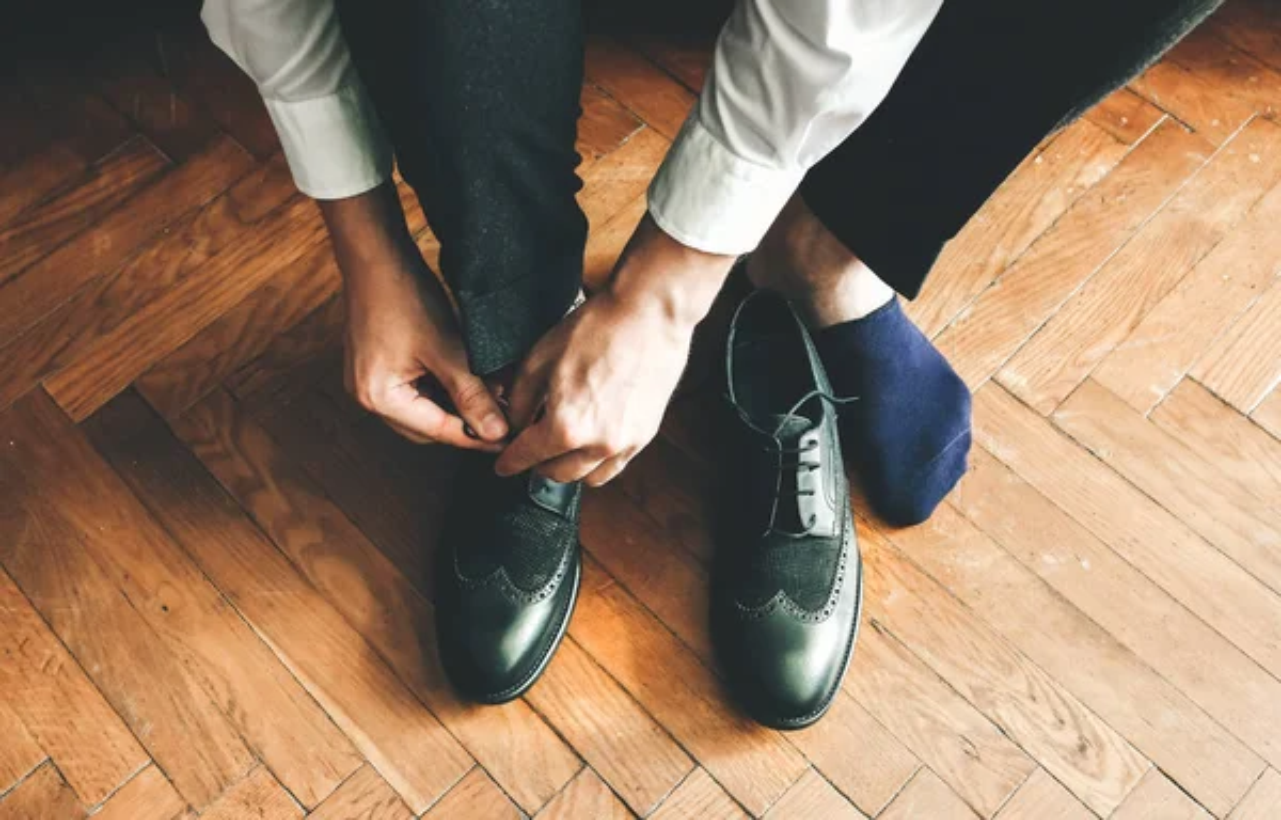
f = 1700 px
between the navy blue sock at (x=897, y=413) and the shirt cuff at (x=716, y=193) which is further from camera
the navy blue sock
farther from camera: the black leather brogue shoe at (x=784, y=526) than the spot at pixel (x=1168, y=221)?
no
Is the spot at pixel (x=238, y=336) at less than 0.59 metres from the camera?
no
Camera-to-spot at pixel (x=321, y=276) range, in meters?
1.25 metres
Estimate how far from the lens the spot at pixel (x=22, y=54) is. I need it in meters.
1.37 metres
